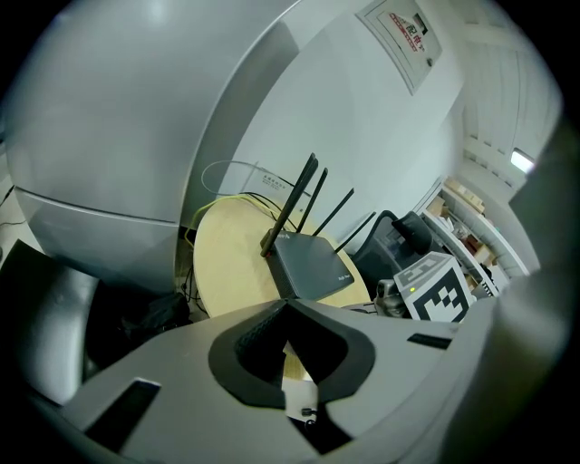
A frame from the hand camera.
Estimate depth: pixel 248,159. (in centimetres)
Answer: Roughly 49.3 cm.
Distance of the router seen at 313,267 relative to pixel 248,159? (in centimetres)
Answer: Roughly 46.3 cm.
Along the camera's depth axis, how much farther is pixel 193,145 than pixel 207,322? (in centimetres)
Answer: Roughly 10.5 cm.
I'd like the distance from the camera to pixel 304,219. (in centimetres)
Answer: Roughly 37.0 cm.
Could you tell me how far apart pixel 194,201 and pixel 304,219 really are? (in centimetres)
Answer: Roughly 60.4 cm.
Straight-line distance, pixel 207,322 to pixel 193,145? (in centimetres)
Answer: Roughly 24.0 cm.
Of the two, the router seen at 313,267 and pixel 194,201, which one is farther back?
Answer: Pixel 194,201.
